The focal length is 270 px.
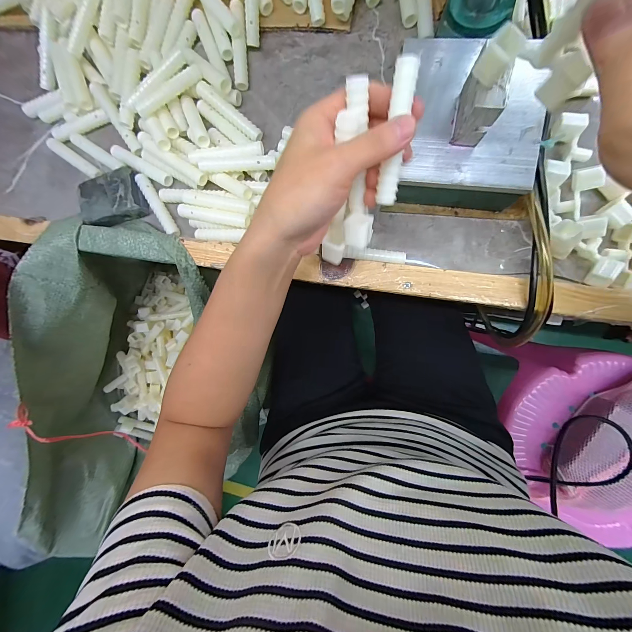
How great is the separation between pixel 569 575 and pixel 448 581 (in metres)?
0.069

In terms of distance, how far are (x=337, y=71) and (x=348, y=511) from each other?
1.382ft

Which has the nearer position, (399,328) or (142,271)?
(399,328)

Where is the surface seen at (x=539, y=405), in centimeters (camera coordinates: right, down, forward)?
(39.8, 15.9, 48.8)

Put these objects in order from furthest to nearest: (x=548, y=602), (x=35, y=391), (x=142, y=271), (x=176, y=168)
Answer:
(x=142, y=271), (x=35, y=391), (x=176, y=168), (x=548, y=602)

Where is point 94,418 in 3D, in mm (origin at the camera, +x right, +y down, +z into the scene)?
(-456, 210, 565)

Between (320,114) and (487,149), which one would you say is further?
(487,149)

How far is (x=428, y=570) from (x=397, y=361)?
28.9 centimetres

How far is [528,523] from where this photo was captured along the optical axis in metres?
0.194

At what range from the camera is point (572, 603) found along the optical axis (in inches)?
6.06

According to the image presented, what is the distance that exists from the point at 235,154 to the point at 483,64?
221 mm

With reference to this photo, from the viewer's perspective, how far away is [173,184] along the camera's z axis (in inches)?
12.63

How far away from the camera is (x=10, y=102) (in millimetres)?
352

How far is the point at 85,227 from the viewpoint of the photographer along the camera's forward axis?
12.37 inches

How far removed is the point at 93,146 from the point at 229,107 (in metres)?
0.185

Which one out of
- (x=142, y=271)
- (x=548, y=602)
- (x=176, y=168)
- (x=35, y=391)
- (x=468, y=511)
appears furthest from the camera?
(x=142, y=271)

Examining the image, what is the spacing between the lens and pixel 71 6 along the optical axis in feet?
0.985

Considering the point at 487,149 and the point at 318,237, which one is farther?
the point at 487,149

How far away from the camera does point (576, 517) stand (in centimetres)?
49.4

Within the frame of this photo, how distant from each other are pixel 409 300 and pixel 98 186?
0.444 meters

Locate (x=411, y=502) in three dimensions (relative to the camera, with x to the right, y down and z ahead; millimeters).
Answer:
(79, 154, 227)

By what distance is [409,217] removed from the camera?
0.288m

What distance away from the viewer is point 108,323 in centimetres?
48.0
